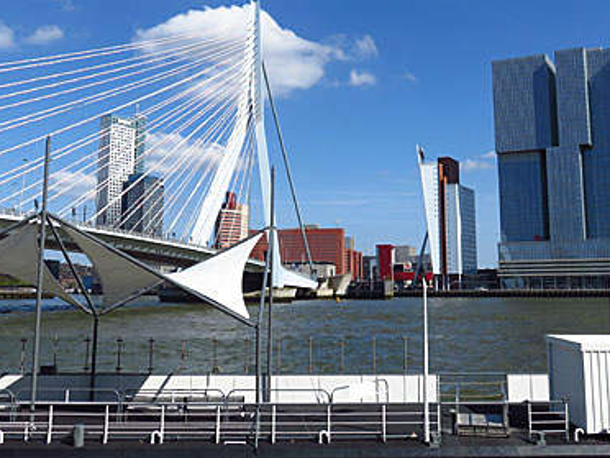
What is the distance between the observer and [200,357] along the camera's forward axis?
37446 millimetres

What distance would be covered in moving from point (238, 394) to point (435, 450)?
8.15m

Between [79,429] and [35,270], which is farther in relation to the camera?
[35,270]

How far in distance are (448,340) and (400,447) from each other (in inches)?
1382

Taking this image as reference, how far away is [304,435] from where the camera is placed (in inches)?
483

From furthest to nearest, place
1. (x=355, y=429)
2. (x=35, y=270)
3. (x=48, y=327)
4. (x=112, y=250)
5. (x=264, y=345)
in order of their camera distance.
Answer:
1. (x=48, y=327)
2. (x=264, y=345)
3. (x=35, y=270)
4. (x=112, y=250)
5. (x=355, y=429)

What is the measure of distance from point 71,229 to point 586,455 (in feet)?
41.9

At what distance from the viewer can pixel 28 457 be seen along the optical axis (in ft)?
37.0

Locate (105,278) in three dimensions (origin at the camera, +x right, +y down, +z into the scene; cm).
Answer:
(-684, 169, 2033)

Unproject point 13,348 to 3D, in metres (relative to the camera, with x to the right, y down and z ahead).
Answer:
(-11.52, 4.75, 23.60)

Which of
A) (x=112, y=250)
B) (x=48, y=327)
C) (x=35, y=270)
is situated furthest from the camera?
(x=48, y=327)

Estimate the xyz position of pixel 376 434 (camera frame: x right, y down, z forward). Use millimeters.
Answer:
(1424, 4073, 11521)

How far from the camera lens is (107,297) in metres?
22.2

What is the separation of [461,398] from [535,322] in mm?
47108

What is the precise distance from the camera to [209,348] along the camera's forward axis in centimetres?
4067

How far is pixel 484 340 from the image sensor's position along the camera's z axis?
4482 centimetres

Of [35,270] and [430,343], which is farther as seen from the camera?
[430,343]

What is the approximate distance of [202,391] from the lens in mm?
16296

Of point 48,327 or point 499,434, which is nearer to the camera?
point 499,434

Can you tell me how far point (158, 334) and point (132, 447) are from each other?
45.0 m

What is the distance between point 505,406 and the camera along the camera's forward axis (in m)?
11.7

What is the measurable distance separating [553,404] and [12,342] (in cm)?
2002

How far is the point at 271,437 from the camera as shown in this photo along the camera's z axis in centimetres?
1182
